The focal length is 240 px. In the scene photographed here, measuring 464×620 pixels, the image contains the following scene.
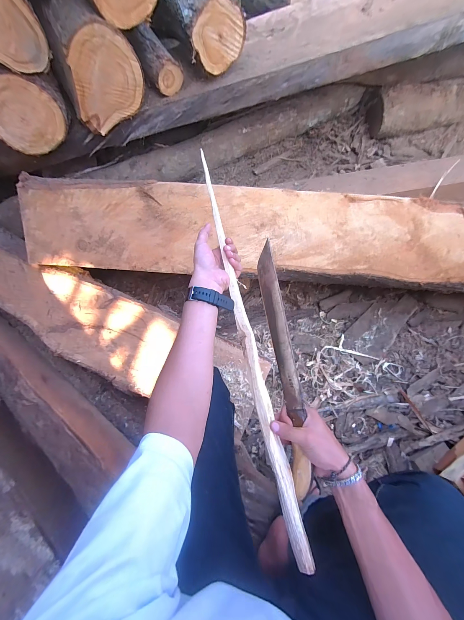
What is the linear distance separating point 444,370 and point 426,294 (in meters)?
0.299

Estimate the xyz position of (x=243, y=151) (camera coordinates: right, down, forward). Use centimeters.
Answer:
(5.9, -81.1, 122.4)

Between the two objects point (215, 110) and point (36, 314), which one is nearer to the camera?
point (36, 314)

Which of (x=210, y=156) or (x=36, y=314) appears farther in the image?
(x=210, y=156)

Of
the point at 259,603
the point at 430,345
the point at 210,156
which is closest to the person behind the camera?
the point at 259,603

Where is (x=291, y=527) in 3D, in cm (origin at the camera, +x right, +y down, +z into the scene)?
(8.6, 31.3, 34.6)

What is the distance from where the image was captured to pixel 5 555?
512mm

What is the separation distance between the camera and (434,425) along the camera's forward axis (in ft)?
2.633

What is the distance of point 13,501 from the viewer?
1.851ft

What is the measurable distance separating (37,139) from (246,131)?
2.847 ft

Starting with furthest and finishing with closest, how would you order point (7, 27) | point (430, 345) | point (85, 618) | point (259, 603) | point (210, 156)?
point (210, 156), point (430, 345), point (7, 27), point (259, 603), point (85, 618)

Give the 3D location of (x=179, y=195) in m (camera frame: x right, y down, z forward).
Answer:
(-0.164, -0.355, 0.741)

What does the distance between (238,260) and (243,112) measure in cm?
115.0

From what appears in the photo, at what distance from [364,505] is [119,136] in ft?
4.245

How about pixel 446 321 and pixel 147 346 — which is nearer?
pixel 147 346

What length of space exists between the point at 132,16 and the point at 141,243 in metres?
0.646

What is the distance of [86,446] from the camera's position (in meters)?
0.607

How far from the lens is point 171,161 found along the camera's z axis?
1171mm

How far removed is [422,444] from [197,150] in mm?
1494

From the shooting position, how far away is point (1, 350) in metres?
0.755

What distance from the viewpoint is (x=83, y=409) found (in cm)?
71.8

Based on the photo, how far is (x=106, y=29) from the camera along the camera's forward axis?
685mm

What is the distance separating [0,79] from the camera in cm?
67.4
